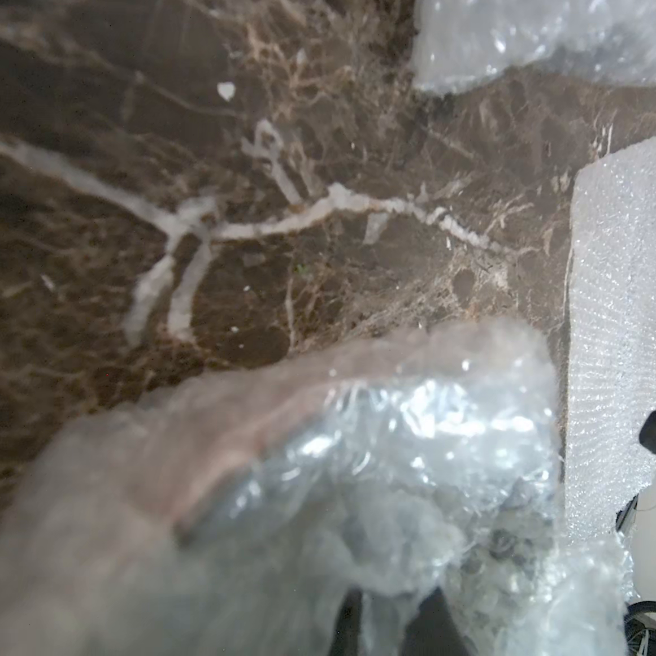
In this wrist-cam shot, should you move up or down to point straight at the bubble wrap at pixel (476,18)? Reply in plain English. For the fingers to point right at the bubble wrap at pixel (476,18), the wrist-cam view says move up.
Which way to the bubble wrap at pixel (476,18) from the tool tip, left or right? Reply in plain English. With the gripper as reference, the bubble wrap at pixel (476,18) sits to the right.
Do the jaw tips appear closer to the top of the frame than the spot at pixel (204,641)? Yes.
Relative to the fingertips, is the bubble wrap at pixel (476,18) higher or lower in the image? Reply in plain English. The bubble wrap at pixel (476,18) is higher in the image.
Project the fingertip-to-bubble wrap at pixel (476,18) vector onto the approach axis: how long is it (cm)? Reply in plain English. Depth-wise, along the approach, the bubble wrap at pixel (476,18) lies in front of the fingers by 3.7 cm.
